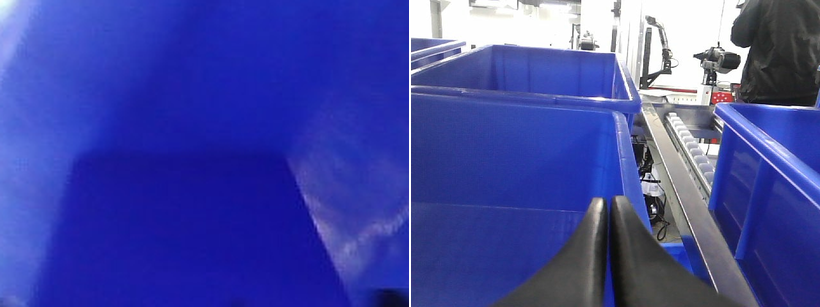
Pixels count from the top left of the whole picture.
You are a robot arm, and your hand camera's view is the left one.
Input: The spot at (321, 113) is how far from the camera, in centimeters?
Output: 16.1 centimeters.
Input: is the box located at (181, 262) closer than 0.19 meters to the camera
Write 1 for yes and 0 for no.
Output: 1
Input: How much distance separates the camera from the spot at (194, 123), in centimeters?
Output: 16.1 centimeters.
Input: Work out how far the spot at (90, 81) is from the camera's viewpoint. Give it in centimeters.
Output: 15.7 centimeters.
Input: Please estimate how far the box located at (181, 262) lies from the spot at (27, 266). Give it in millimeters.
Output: 78 millimeters.
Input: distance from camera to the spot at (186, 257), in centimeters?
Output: 10.0 centimeters.
